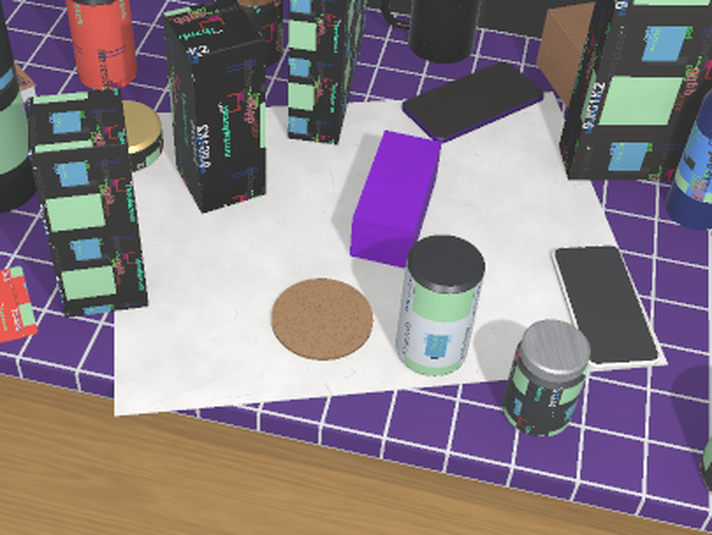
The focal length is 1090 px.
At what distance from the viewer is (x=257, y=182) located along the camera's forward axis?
1.096 meters

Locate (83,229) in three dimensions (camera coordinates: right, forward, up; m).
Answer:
(-0.230, 0.917, 0.032)

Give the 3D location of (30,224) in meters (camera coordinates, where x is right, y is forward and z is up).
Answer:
(-0.321, 1.071, 0.043)

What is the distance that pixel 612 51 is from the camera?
1.028 metres

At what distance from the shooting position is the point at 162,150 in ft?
3.757

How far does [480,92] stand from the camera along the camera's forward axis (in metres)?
1.232

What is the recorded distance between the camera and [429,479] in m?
1.821

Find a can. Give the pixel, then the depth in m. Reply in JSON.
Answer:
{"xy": [438, 303], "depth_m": 0.895}

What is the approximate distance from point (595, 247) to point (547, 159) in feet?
0.457

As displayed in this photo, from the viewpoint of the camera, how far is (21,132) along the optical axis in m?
1.039

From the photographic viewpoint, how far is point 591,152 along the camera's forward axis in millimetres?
1125

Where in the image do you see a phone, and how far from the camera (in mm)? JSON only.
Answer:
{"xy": [472, 101], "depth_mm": 1221}

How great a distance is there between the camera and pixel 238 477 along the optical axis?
1.803m
